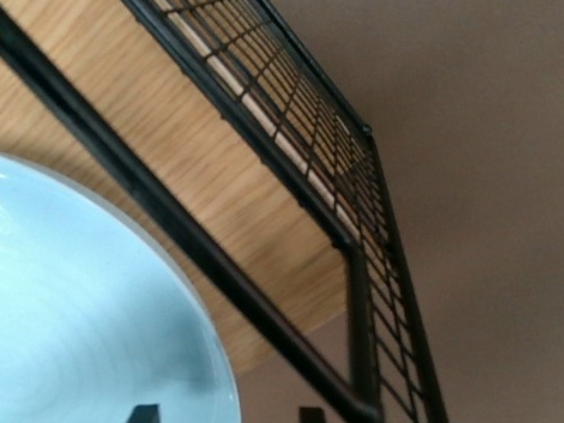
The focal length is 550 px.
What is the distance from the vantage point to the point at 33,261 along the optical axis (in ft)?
0.565

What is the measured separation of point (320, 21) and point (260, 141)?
0.201 metres

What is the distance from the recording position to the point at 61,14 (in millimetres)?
149

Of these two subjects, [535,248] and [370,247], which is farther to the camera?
[535,248]

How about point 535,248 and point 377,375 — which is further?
point 535,248

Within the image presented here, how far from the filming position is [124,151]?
2.70 inches

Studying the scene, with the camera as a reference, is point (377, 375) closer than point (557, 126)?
Yes

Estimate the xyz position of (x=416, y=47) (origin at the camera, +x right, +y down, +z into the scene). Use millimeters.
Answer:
(72, -88, 299)

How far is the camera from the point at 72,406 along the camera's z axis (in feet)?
0.641

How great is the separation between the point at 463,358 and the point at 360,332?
0.304 metres

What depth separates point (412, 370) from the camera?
0.142m

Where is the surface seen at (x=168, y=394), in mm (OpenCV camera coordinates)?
(-40, 64, 188)

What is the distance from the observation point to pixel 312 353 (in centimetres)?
7.8

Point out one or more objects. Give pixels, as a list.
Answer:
- wire basket (96,58)

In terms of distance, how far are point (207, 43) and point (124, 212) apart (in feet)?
0.193

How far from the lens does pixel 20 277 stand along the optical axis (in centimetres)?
17.5

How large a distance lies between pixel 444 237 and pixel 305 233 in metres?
0.193

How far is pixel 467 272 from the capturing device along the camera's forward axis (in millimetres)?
346
